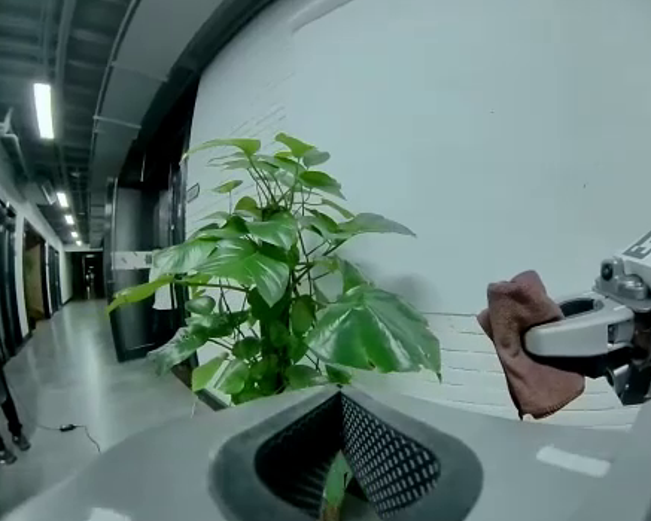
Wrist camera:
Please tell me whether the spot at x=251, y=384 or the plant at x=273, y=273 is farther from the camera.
The spot at x=251, y=384 is further away.
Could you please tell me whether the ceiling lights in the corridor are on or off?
They are on.
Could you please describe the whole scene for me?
A leafy green plant stands against a white wall, with a robotic gripper on the right holding a brown cloth. In the foreground is a smooth, pale surface with a dark mesh-lined opening. On the left, a long corridor with ceiling lights stretches into the background, and part of a person's legs can be seen at the edge.
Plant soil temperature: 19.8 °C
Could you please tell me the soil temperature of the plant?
The plant's soil temperature is 19.8 °C.
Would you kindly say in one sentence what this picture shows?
The picture shows a robotic gripper holding a brown cloth beside a large green plant in an indoor corridor.
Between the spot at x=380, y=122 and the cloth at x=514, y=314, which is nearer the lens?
The cloth at x=514, y=314.
